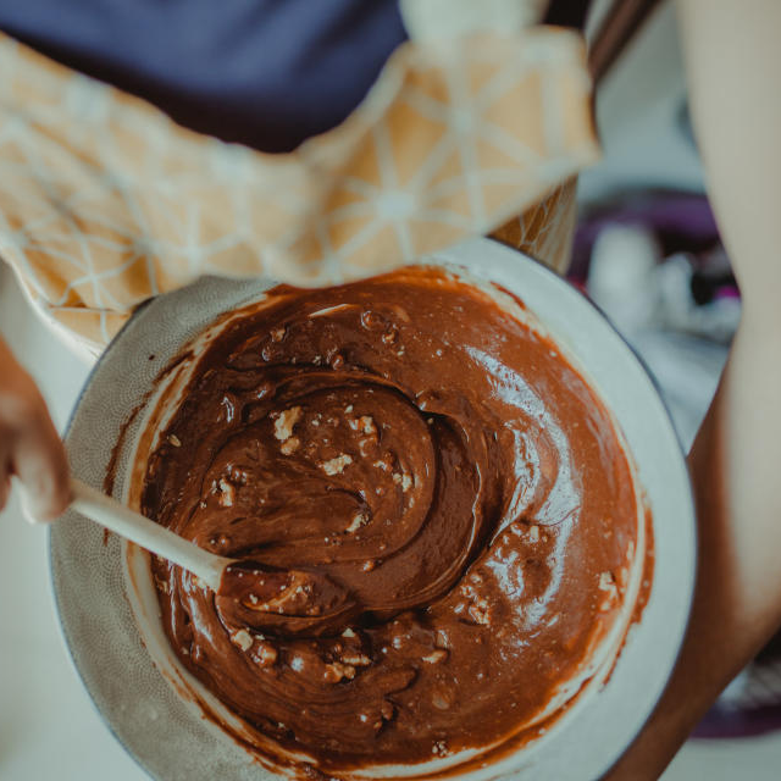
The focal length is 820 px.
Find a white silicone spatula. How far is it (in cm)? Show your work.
Location: (149, 533)
Edge pixels: (70, 488), (222, 575)
Size in the image = sqrt((222 - 70)^2 + (575 - 488)^2) = 175 px
True size ≈ 7.2 cm
Distance = focal length * true size / size in the image = 820 * 7.2 / 175 = 33.7 cm
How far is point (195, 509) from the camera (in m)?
0.394
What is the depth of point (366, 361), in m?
0.394
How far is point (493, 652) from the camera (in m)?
0.388
